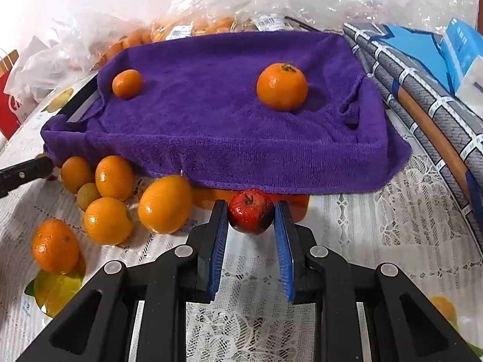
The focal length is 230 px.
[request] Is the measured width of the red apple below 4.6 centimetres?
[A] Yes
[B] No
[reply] [A] Yes
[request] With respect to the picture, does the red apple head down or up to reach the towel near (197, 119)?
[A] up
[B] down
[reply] [A] up
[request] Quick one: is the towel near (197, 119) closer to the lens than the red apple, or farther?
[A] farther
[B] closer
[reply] [A] farther
